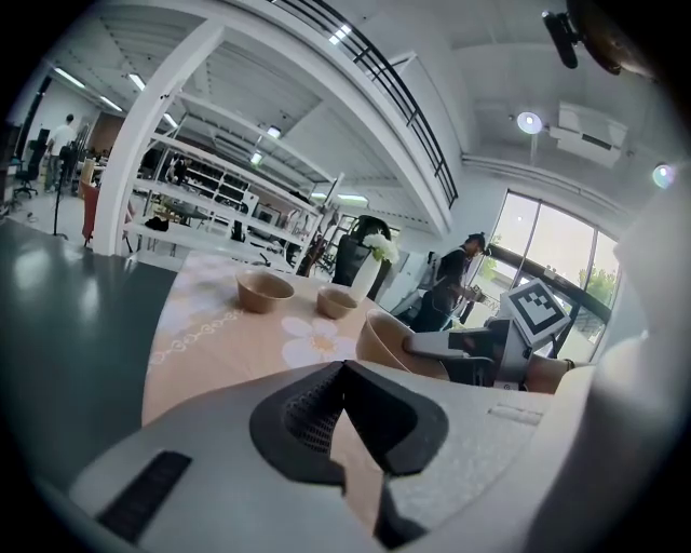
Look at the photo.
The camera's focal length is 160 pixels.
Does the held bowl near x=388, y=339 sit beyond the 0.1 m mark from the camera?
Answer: Yes
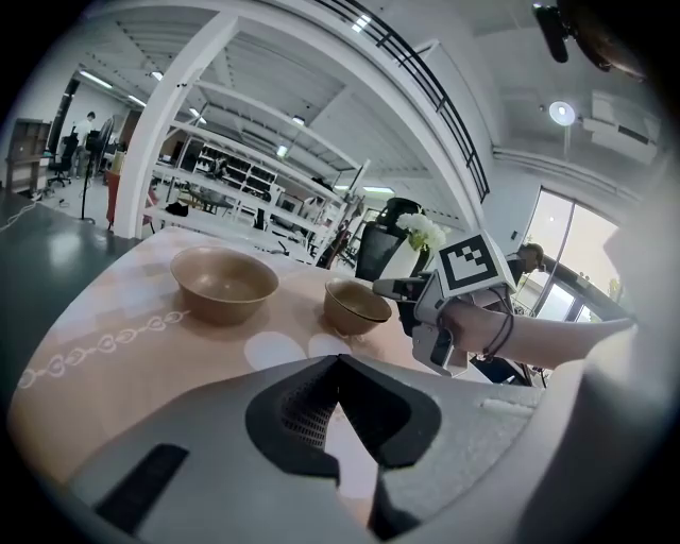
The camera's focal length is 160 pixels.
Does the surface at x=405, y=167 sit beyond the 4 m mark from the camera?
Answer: No
